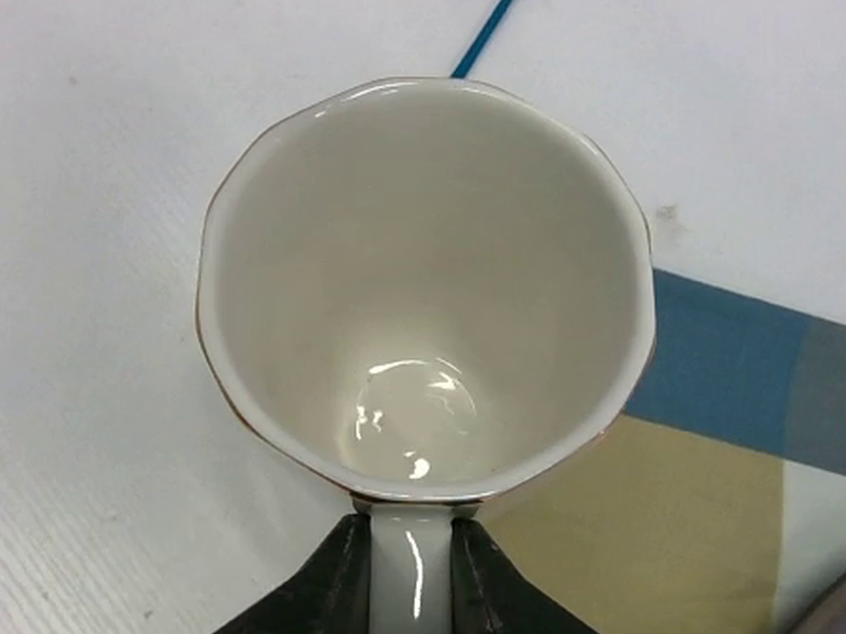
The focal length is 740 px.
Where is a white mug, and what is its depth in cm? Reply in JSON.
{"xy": [426, 299], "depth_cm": 17.5}
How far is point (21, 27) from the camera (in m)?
0.286
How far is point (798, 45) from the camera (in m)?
0.342
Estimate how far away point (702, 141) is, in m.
0.326
